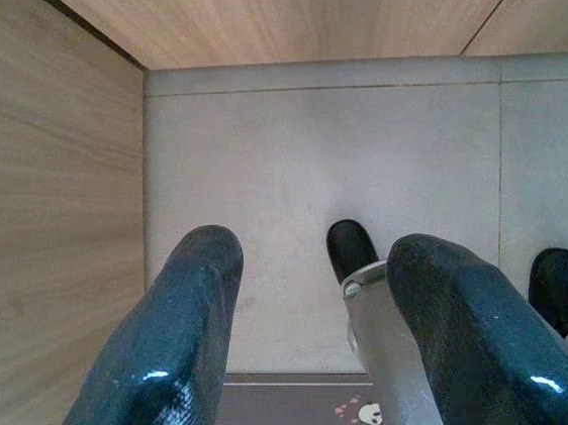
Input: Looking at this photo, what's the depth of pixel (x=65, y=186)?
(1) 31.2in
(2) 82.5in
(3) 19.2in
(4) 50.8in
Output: (3)
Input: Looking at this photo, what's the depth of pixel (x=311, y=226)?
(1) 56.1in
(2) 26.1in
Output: (2)
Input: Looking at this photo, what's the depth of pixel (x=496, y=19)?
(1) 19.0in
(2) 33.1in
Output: (1)
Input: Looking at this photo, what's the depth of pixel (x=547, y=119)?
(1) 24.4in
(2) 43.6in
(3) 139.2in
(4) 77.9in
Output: (1)
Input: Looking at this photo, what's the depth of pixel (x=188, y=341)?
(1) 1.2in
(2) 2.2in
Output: (2)
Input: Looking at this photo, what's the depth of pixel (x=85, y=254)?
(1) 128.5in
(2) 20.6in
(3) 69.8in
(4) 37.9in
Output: (2)
